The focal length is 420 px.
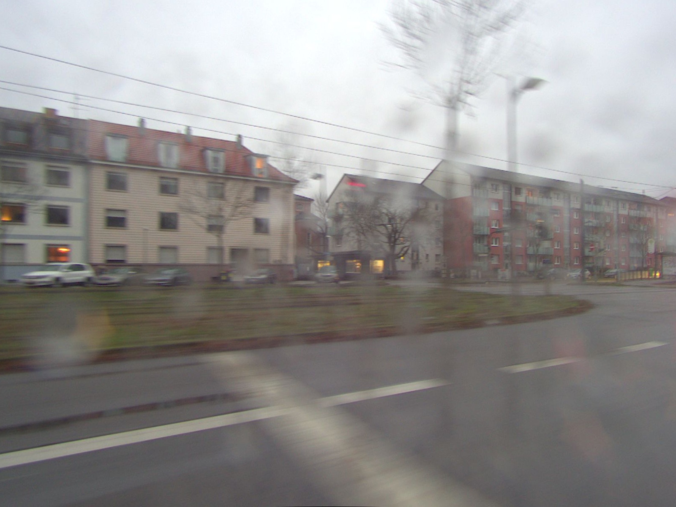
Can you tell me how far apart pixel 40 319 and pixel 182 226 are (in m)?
31.1

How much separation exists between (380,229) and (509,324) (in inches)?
1984

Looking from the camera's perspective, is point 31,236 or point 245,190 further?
point 245,190

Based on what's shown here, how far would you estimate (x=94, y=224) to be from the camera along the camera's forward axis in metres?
34.3

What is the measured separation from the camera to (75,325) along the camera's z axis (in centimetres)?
749

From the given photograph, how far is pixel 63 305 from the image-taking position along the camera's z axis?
11383 millimetres

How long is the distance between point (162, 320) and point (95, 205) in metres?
31.4

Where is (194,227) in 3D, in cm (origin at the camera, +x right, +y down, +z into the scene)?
(-1340, -234, 3847)

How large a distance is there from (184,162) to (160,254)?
334 inches

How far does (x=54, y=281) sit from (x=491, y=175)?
57.2 m

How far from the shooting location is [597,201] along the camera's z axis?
80.4 metres

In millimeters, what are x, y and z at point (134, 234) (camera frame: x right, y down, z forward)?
(-17703, -1613, 35847)

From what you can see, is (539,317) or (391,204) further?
(391,204)

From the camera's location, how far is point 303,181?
69.8 ft

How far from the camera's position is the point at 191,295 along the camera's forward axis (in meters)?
14.9

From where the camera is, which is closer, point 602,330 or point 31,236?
point 602,330

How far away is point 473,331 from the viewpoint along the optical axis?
9.70 meters

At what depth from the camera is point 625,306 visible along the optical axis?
44.5ft

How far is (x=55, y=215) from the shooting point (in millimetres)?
33132

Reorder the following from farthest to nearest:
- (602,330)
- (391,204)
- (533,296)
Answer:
(391,204) > (533,296) > (602,330)

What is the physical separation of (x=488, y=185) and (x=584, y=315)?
56.2 m

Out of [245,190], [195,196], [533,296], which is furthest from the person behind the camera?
[245,190]

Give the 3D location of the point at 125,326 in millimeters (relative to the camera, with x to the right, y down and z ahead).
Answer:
(-3867, 1273, 7500)
